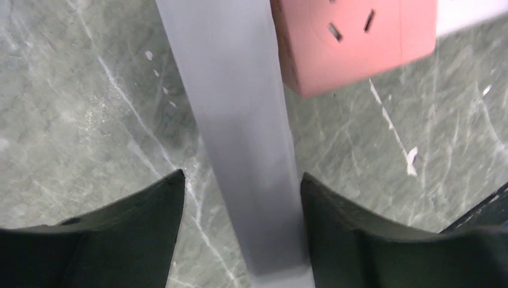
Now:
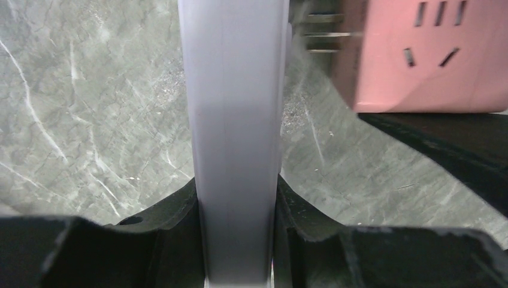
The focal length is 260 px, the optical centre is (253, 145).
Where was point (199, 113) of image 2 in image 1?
moved
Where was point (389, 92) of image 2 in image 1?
moved
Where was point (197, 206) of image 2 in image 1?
on the gripper
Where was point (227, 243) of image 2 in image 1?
out of view
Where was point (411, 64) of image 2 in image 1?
moved
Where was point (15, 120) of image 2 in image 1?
out of view
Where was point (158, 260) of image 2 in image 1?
on the gripper
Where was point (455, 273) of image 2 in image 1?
on the gripper
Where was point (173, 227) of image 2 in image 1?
on the gripper
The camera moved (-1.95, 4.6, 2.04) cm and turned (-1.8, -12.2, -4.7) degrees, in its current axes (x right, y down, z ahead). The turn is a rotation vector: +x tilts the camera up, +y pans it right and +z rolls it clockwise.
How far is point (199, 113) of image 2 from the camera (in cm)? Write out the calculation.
In image 1: it moved, so can't triangulate
Depth: about 8.1 cm
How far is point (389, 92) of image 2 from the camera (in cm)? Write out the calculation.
In image 1: it moved, so can't triangulate
Depth: about 9.9 cm
